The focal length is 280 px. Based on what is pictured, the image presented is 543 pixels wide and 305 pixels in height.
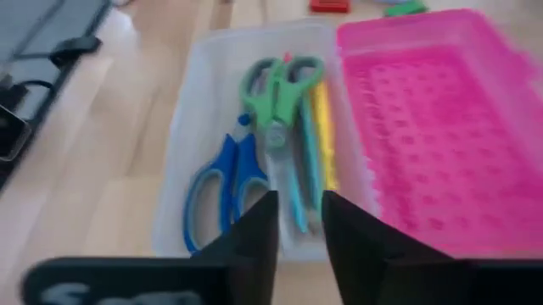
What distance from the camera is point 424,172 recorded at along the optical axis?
196 mm

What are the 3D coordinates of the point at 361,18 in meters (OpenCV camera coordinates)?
(0.102, -0.157, 0.316)

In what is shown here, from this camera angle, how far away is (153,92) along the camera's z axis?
28.2 centimetres

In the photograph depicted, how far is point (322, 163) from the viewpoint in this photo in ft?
0.663

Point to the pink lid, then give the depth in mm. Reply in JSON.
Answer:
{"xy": [433, 144], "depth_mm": 208}

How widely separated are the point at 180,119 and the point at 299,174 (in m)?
0.098

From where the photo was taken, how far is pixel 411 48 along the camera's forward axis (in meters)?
0.267

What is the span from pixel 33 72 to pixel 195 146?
26.1cm

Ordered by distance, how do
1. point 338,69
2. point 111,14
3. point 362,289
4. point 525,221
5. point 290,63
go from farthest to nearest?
point 111,14 > point 290,63 > point 338,69 > point 525,221 > point 362,289

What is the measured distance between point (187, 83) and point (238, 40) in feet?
0.259

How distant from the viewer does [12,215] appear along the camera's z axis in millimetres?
217

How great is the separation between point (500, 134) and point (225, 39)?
0.822 feet

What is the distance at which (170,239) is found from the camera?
170 mm

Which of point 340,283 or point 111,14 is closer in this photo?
point 340,283

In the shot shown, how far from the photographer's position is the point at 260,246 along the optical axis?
0.206 ft

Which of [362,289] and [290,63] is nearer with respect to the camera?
[362,289]

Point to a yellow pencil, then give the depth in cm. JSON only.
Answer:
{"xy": [324, 127], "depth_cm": 21.5}

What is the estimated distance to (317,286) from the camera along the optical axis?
16.6cm

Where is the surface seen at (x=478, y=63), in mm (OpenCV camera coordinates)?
(182, -81, 241)
